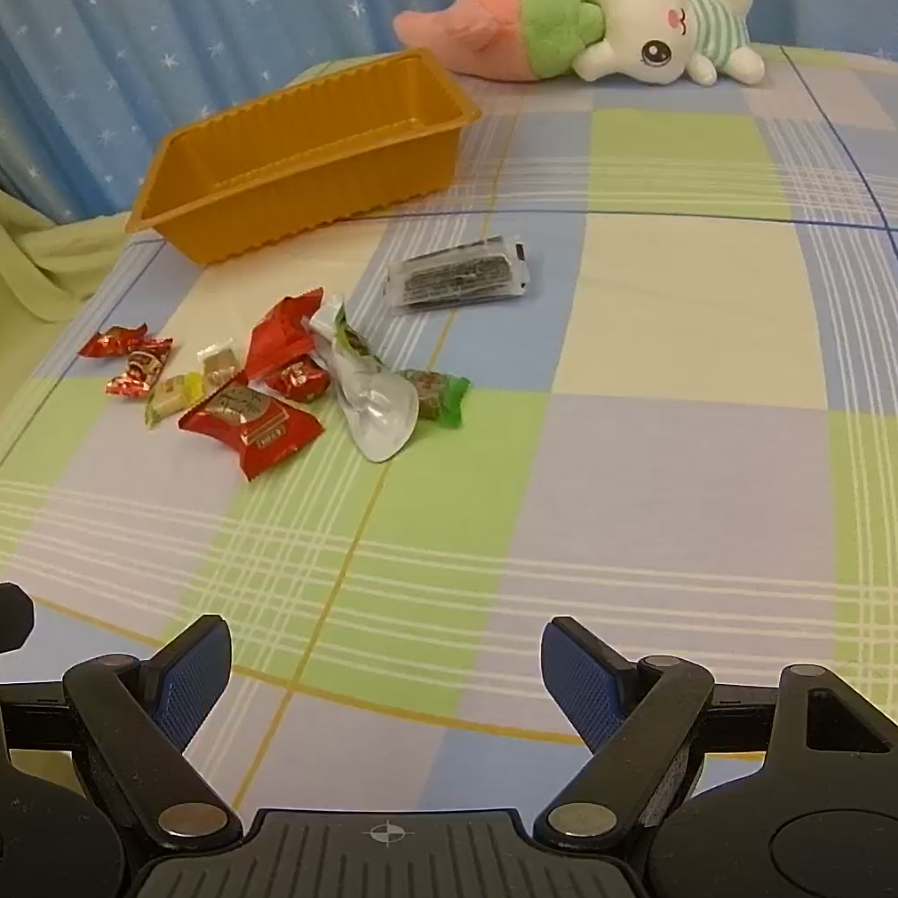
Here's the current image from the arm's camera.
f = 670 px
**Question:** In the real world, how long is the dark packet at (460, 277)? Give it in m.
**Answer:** approx. 0.09 metres

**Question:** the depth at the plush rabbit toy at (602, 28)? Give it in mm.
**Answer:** approx. 509 millimetres

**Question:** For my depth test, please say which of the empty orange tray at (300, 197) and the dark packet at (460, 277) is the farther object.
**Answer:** the empty orange tray

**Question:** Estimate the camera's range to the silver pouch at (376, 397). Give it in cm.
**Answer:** approx. 34 centimetres

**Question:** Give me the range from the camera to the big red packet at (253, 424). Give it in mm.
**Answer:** approx. 345 millimetres

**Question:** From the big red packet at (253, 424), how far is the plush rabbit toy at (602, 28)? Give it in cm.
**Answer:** approx. 51 centimetres

